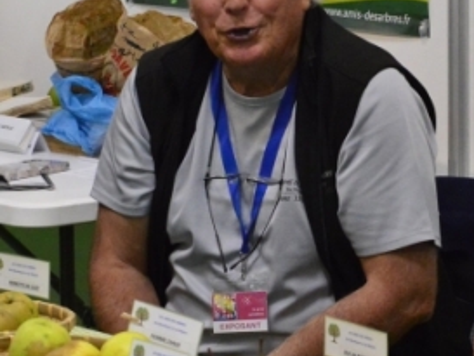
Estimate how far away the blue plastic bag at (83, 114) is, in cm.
432.4
